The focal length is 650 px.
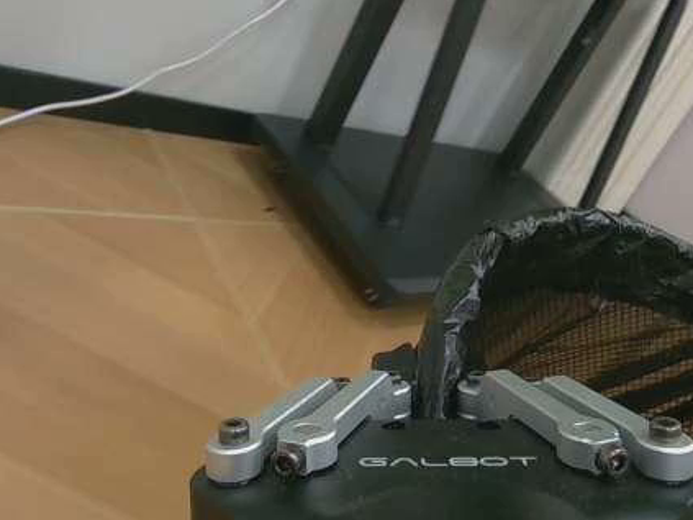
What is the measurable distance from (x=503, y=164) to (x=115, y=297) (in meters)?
0.932

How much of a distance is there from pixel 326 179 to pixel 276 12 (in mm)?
285

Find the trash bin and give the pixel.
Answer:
(652, 340)

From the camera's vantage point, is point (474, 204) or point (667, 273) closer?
point (667, 273)

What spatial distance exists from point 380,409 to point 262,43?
3.100 feet

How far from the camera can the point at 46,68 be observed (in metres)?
0.901

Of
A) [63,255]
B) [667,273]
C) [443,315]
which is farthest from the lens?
[63,255]

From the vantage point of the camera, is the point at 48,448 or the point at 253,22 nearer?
the point at 48,448

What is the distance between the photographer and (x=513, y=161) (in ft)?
4.528

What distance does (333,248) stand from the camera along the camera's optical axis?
0.993m

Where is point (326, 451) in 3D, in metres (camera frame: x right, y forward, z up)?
(-0.004, 0.150, -0.043)

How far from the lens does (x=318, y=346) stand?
2.611 feet

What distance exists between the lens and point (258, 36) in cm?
101.5

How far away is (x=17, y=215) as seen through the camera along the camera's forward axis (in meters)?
0.753

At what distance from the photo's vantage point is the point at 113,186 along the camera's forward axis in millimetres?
875

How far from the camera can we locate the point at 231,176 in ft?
3.389

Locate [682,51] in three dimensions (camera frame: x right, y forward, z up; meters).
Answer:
(0.741, 1.347, 0.459)

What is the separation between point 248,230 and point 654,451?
0.824 m
